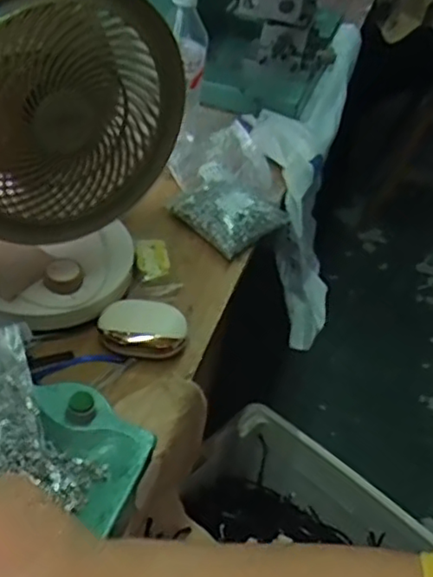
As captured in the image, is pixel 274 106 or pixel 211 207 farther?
pixel 274 106

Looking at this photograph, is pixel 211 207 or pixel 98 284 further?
pixel 211 207

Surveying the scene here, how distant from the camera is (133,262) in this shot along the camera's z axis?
70.7 centimetres

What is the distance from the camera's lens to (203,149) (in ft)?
2.910

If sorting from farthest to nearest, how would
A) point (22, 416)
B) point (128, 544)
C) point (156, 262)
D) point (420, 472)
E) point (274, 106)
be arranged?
point (420, 472) → point (274, 106) → point (156, 262) → point (22, 416) → point (128, 544)

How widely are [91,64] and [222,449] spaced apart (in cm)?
71.5

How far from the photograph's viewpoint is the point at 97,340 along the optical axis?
641 mm

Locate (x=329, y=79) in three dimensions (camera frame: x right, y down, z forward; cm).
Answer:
(20.2, -37.6, 118.8)

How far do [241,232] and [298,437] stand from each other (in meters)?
0.522

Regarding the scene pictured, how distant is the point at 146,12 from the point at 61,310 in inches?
11.12

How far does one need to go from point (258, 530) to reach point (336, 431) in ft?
1.736

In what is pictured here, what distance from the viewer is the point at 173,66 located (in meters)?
0.538

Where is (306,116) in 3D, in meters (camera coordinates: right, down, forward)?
(0.139, -0.268, 1.030)

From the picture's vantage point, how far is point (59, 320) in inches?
24.87

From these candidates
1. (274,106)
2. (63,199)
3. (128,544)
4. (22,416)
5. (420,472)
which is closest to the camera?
(128,544)

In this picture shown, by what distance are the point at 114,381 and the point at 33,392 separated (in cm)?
12.3

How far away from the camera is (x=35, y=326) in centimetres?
62.9

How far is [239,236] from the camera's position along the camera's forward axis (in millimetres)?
764

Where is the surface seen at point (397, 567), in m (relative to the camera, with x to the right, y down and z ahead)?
(0.102, 0.157, 0.372)

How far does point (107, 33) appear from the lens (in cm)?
58.9

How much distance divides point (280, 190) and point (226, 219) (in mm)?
148

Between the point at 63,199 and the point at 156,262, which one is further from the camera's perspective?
the point at 156,262

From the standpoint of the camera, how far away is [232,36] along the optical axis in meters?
1.086
